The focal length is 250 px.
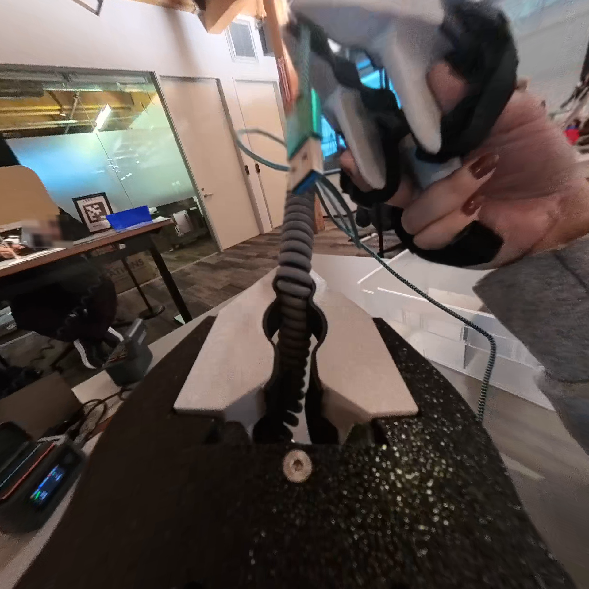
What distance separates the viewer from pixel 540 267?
0.484 feet

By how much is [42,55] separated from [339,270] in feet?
12.96

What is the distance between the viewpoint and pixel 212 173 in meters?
3.93

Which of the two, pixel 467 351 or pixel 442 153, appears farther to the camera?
pixel 467 351

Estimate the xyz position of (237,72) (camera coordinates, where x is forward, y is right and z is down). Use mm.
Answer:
(3875, -897, -3481)

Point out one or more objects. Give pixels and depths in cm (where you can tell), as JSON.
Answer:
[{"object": "grey coiled cable", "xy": [294, 242]}, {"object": "clear plastic organizer", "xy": [446, 321]}, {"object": "dark grey block", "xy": [130, 360], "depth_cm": 42.0}, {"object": "teal-and-black braided USB cable", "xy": [424, 291]}, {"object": "grey table", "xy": [334, 271], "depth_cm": 68.1}]

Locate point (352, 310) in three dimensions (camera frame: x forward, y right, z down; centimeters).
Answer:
(9.9, 2.3, 0.6)

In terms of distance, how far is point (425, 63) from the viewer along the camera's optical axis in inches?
4.22

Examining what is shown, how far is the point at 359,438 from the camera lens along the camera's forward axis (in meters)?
0.06

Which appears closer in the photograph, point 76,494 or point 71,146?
point 76,494

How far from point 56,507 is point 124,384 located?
0.18 meters

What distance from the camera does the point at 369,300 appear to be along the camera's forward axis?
1.184ft

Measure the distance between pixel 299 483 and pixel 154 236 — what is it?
452.5 cm

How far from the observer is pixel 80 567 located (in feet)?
0.12

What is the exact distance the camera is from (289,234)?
0.370 feet

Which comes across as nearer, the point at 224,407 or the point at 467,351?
the point at 224,407

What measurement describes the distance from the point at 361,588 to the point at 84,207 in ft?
9.16

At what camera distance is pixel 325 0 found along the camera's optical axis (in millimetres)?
83
